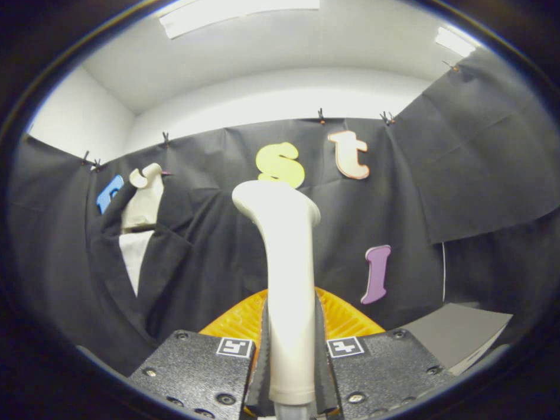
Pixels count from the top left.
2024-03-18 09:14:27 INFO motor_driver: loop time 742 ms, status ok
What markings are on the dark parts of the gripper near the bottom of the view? They carry small square black-and-white markers.
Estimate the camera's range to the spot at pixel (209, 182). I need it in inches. 32.1
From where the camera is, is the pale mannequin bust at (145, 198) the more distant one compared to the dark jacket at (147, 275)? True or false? True
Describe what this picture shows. A gripper with orange fingers holds a cream-coloured object with a long handle, facing a dark jacket on a pale mannequin and some colourful letters on a black cloth backdrop.
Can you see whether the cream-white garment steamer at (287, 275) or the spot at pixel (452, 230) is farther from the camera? spot at pixel (452, 230)
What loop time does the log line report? 742 ms
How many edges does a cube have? 12 edges
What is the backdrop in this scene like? It is black cloth hung up in front of white walls.
